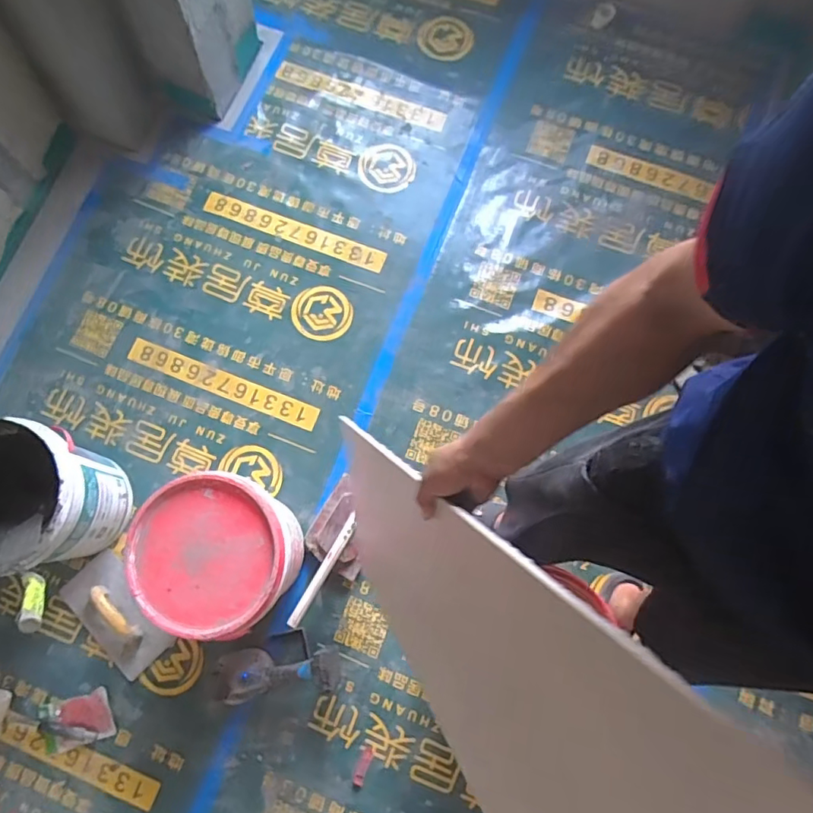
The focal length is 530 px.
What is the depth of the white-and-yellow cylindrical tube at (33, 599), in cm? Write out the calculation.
Opposite edges: (35, 572), (28, 634)
True size: about 11.2 cm
Apparent size = sqrt((35 - 28)^2 + (634 - 572)^2) = 62 px
Distance = focal length * true size / apparent size = 530 * 11.2 / 62 = 95.7 cm
